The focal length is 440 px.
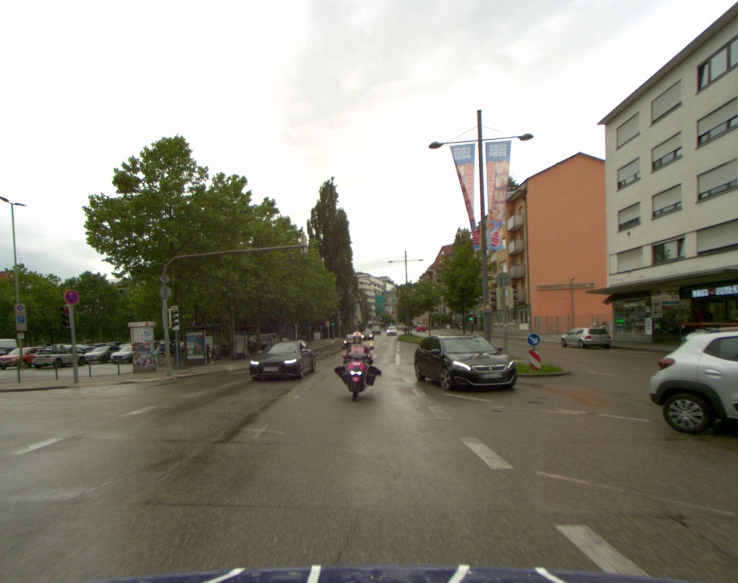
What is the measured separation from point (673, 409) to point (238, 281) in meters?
24.7

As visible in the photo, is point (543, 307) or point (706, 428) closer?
point (706, 428)

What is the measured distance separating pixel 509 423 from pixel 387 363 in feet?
49.0

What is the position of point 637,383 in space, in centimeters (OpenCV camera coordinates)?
(730, 264, 1289)

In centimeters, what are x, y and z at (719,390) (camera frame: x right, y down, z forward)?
(458, 135, 629)

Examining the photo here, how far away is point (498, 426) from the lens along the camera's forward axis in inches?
317

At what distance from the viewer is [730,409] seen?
6.18 m

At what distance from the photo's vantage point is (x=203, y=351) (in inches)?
1079

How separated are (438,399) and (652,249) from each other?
2606cm

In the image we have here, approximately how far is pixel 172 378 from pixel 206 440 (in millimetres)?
13260

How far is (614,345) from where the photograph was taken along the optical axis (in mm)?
29618

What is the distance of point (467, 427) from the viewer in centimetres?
793

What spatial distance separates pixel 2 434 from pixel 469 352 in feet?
38.1

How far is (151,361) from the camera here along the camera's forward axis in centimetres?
2304

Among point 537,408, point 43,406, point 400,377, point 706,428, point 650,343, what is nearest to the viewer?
point 706,428

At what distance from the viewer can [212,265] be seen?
23.8 m

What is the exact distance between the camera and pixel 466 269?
2743 centimetres

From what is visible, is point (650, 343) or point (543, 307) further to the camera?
point (543, 307)

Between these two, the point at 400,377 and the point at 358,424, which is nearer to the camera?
the point at 358,424

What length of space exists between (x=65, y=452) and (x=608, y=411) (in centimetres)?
1005

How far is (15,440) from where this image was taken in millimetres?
6910

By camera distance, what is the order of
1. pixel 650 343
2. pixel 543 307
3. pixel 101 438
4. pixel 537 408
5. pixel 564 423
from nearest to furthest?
pixel 101 438
pixel 564 423
pixel 537 408
pixel 650 343
pixel 543 307

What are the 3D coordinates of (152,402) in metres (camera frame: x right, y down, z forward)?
(-6.16, 3.10, 11.39)
